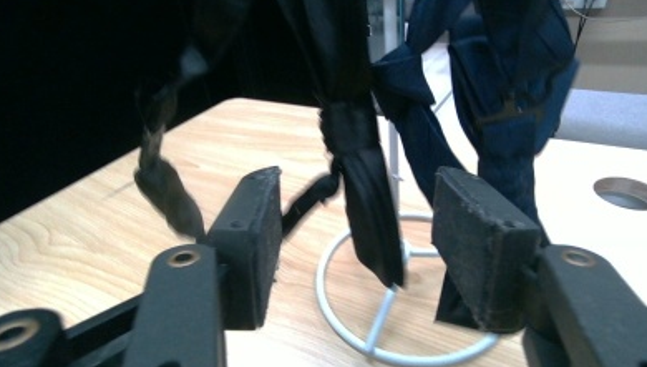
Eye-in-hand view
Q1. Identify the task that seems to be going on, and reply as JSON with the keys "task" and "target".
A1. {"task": "reaching to grasp a hanging item", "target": "dark fabric strip hanging by a stand"}

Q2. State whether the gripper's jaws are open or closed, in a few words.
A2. Open, with a gap between them

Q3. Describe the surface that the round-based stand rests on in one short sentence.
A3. It rests on a light wood-grain tabletop.

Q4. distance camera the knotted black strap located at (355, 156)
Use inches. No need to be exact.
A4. 4 inches

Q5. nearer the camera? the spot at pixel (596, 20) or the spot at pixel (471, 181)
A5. the spot at pixel (471, 181)

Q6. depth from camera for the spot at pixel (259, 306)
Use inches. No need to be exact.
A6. 3 inches

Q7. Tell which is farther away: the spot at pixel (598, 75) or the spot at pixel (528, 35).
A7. the spot at pixel (598, 75)

